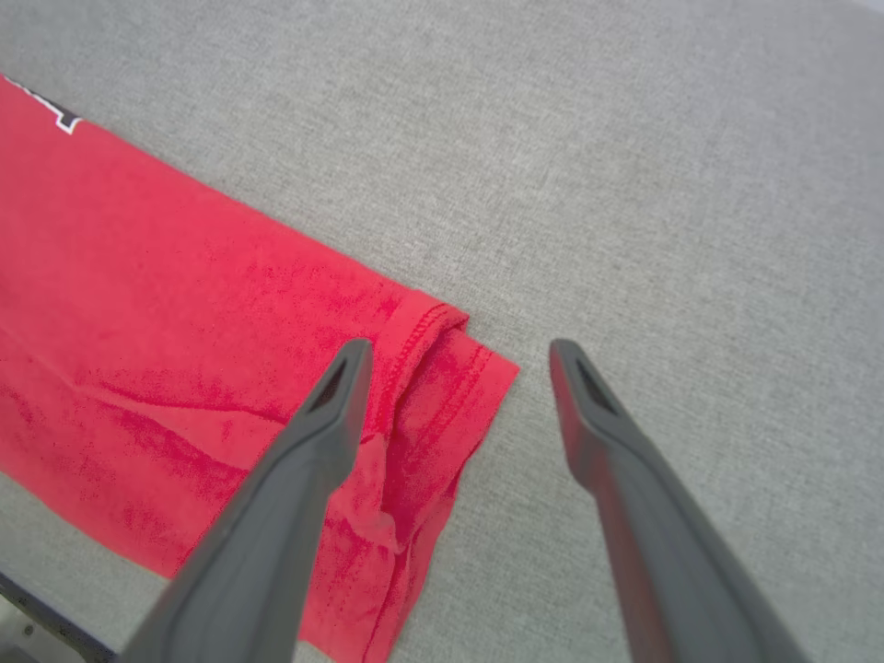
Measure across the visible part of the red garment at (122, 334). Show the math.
Real span ≈ 14.3 cm
Endpoints: (37, 495), (202, 186)
Span in the image = √((202 - 37)² + (495 - 186)²) = 350 px
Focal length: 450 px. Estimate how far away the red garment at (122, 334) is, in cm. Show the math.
Depth = focal length × real span / span in the image = 450 × 14.3 / 350 = 18.4 cm
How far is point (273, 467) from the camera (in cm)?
7.3
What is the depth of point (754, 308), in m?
0.20
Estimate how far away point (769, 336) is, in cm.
19.3
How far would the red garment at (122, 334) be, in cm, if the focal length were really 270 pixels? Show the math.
Depth = focal length × real span / span in the image = 270 × 14.3 / 350 = 11.0 cm
